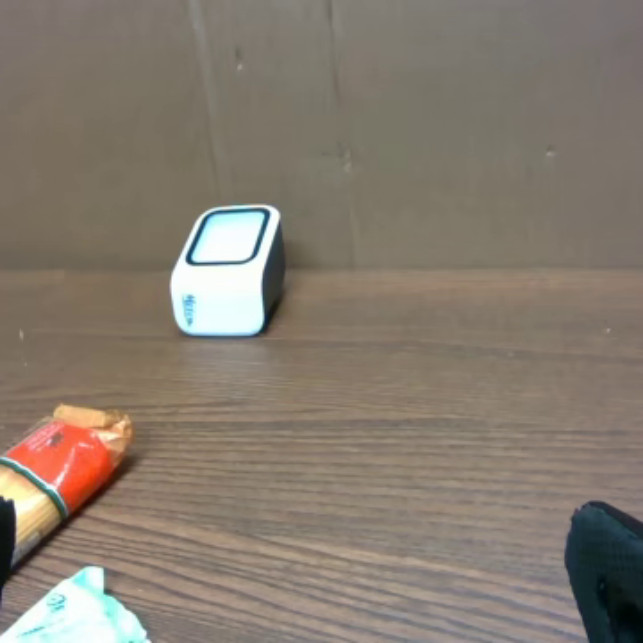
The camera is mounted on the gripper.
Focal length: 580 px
Prompt: Which way is the white barcode scanner from the gripper, left or right?
Response: Left.

Prompt: How far forward must the end effector still travel before its fingertips draw even with the white barcode scanner (centimeters)? Round it.
Response: 42 centimetres.

